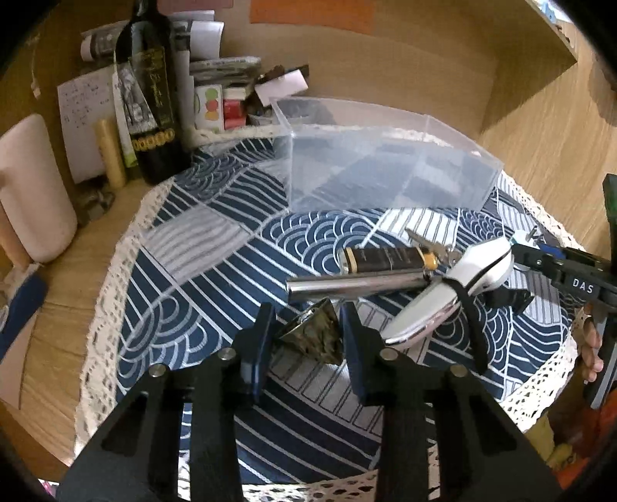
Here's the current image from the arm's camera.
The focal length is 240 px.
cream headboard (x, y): Not in this picture.
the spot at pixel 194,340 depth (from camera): 11.2 centimetres.
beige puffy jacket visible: No.
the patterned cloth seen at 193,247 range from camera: 16.0 centimetres.
